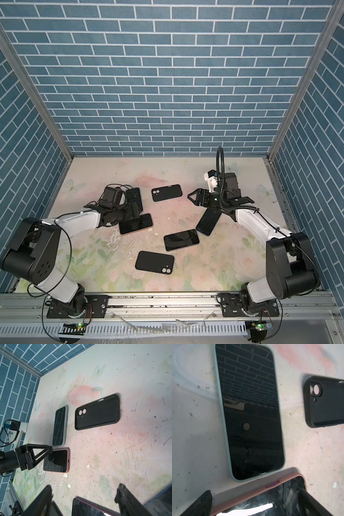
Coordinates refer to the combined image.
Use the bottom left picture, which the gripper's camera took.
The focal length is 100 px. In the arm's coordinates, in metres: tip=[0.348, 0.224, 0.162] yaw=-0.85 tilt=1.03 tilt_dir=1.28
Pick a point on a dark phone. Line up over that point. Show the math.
Dark phone: at (86, 507)
Where the gripper would land: (129, 479)
Gap right in the image: about -0.113 m
Gap up in the image: about -0.067 m
Image right, in the arm's axes = (cos(yaw), sin(yaw)) = (cos(-0.85), sin(-0.85)) = (0.660, -0.751)
Image up, in the arm's axes = (-sin(yaw), cos(yaw)) = (0.751, 0.660)
Move = gap right * image right + gap up * image up = -0.113 * (0.660, -0.751) + (-0.067) * (0.751, 0.660) = (-0.125, 0.041) m
Target = tip + move = (0.348, 0.224) + (-0.125, 0.041) = (0.223, 0.265) m
Length of the move = sqrt((-0.125)^2 + 0.041^2) = 0.132 m
Lined up to begin with (within 0.02 m)? 0.132 >= 0.02, so no
